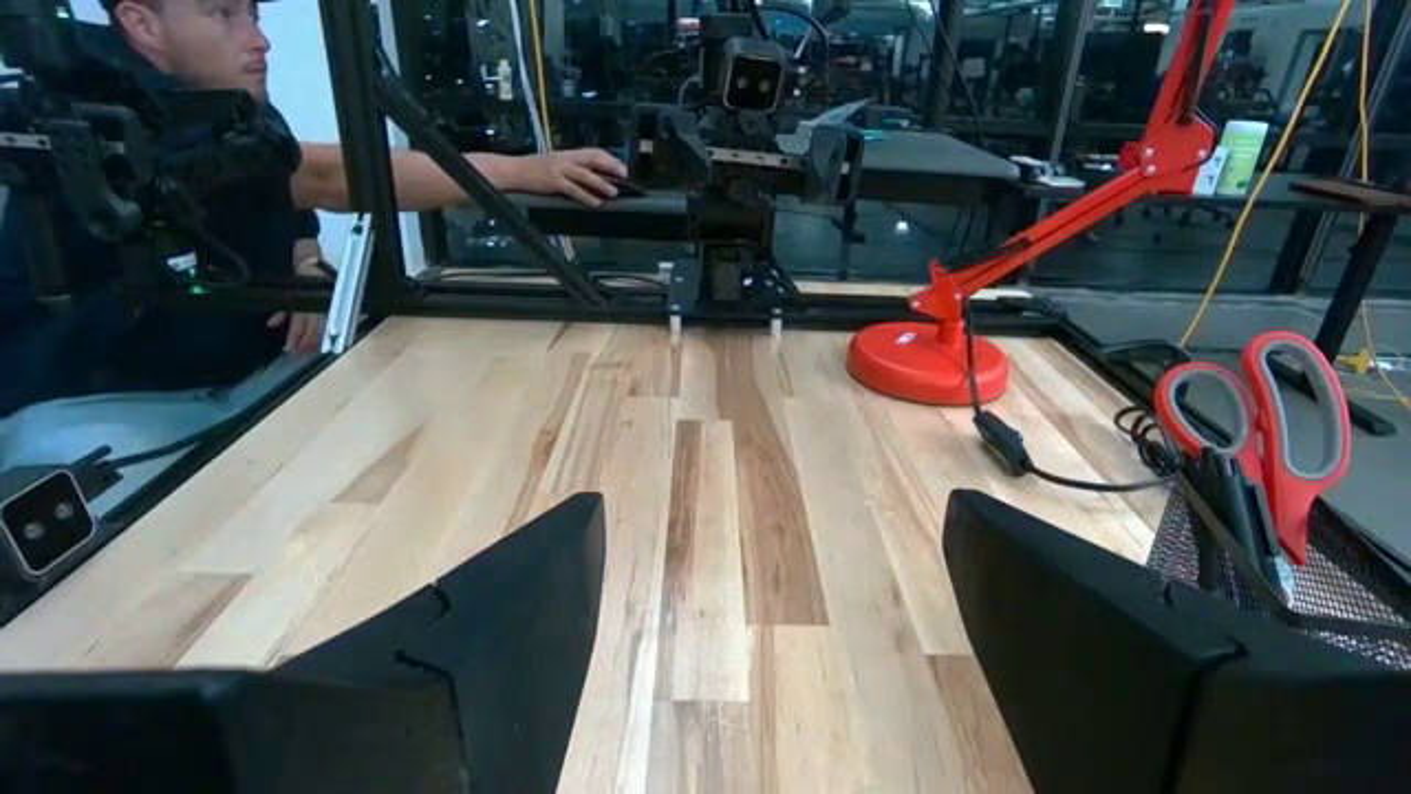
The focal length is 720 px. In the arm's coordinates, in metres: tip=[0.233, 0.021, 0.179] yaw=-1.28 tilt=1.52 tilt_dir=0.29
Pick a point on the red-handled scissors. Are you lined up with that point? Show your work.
Red-handled scissors: at (1262, 431)
Where the gripper would land if lowered straight down: below the image
Error right in the image ≈ 0.233 m
Error up in the image ≈ 0.190 m
Image right, in the arm's axes = (cos(yaw), sin(yaw)) = (cos(-1.28), sin(-1.28)) = (0.287, -0.958)
Image up, in the arm's axes = (-sin(yaw), cos(yaw)) = (0.958, 0.287)
Move = error right × image right + error up × image up = 0.233 × (0.287, -0.958) + 0.190 × (0.958, 0.287) = (0.249, -0.169) m
Goal = tip + move = (0.233, 0.021) + (0.249, -0.169) = (0.482, -0.148) m
Distance to move = √(0.249² + (-0.169)²) = 0.301 m
Lined up (within 0.02 m)? 0.301 ≥ 0.02, so no
